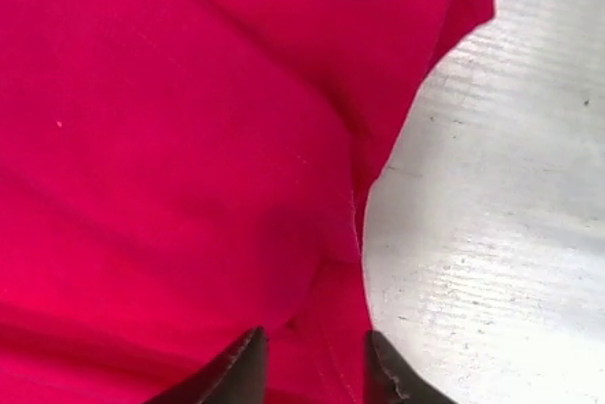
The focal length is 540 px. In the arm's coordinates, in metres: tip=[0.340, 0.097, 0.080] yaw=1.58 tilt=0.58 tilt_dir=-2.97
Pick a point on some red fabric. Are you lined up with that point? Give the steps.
Red fabric: at (148, 134)
Going straight down, the gripper lands at: (337, 274)
Gap right in the image ≈ -0.070 m
Gap up in the image ≈ 0.053 m
Image right, in the arm's axes = (cos(yaw), sin(yaw)) = (cos(1.58), sin(1.58)) = (-0.009, 1.000)
Image up, in the arm's axes = (-sin(yaw), cos(yaw)) = (-1.000, -0.009)
Move = gap right × image right + gap up × image up = -0.070 × (-0.009, 1.000) + 0.053 × (-1.000, -0.009) = (-0.052, -0.070) m
New position = tip + move = (0.340, 0.097) + (-0.052, -0.070) = (0.288, 0.027) m
Length of the move = √((-0.052)² + (-0.070)²) = 0.087 m
Lined up (within 0.02 m)? 0.087 ≥ 0.02, so no
